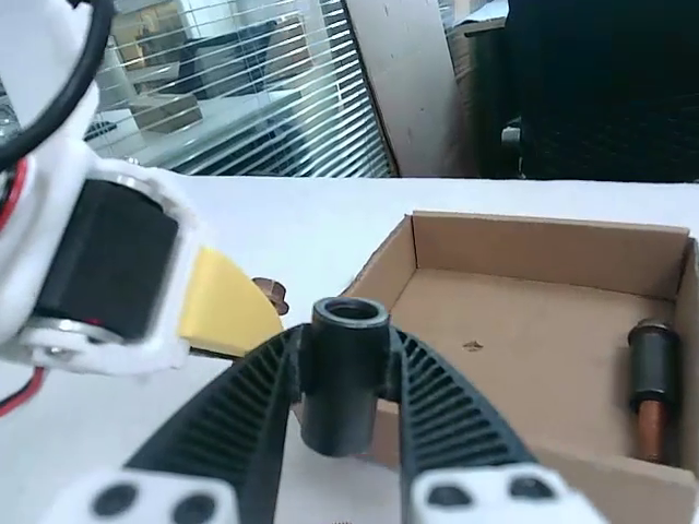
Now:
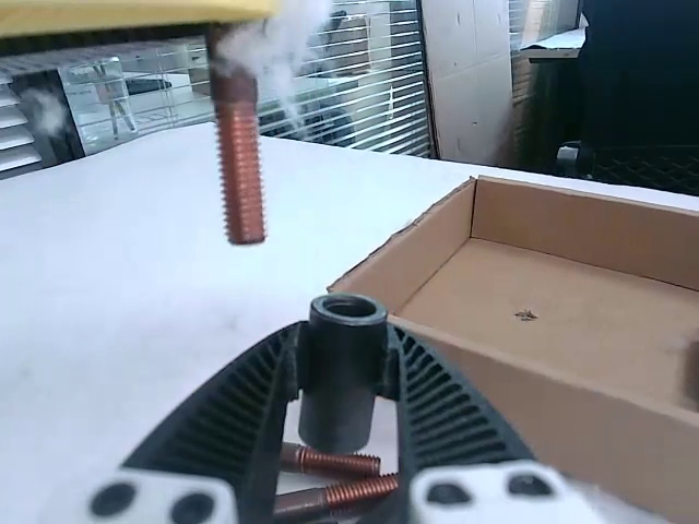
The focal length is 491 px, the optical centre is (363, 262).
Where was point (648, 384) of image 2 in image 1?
[582, 401]
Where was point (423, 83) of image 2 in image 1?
[363, 82]
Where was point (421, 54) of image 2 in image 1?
[356, 51]
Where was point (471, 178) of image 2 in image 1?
[406, 216]
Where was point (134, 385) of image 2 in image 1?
hidden
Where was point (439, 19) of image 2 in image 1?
[367, 15]
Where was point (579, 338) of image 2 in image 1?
[521, 362]
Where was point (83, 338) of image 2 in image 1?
[73, 440]
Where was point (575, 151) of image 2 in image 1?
[517, 131]
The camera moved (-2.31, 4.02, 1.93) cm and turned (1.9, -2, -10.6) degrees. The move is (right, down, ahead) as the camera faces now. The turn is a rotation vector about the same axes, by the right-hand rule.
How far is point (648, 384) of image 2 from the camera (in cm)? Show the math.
In image 1: (582, 401)
Lens distortion: small
With the camera's turn undone = (582, 401) rotated by (-1.9, 2, 10.6) degrees = (574, 462)
Disparity in y = 462 - 384 = 78 px
Pixels from centre = 462 - 262 = 200 px
Depth = (focal length * move down - pixels from centre * move ahead) / disparity = (491 * 4.02 - 200 * 1.93) / 78 = (1973.82 - 386) / 78 = 1587.82 / 78 = 20.4 cm
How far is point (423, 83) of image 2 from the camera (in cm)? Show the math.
In image 1: (363, 82)
Lens distortion: small
With the camera's turn undone = (363, 82) rotated by (-1.9, 2, 10.6) degrees = (411, 104)
Disparity in y = 104 - 83 = 21 px
Pixels from centre = 104 - 262 = -158 px
Depth = (focal length * move down - pixels from centre * move ahead) / disparity = (491 * 4.02 - (-158) * 1.93) / 21 = (1973.82 - (-304.94)) / 21 = 2278.76 / 21 = 108.5 cm
